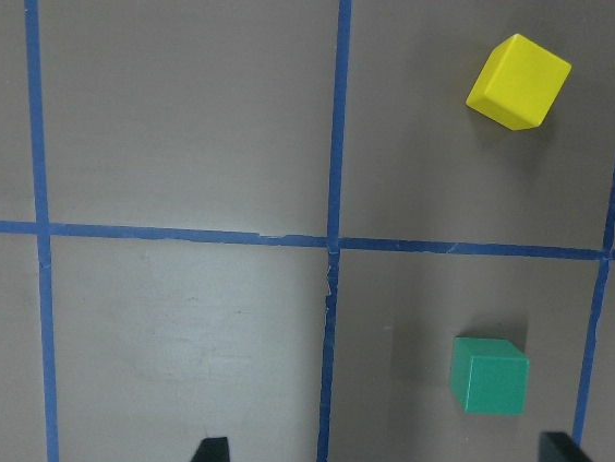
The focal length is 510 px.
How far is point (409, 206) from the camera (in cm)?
43.0
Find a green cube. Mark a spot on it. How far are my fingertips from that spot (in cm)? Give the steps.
Where the fingertips would meet: at (380, 445), depth ≈ 16.0 cm
Green cube: at (489, 368), depth ≈ 40.8 cm
Ahead = object depth − fingertip depth = 40.8 − 16.0 = 24.8 cm
Right of the fingertips ≈ 10.7 cm
Down from the fingertips ≈ 2.7 cm
Total distance = √(ahead² + right² + down²) = √(24.8² + 10.7² + 2.7²) = 27.1 cm
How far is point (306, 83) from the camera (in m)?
0.407
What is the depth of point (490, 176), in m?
0.429
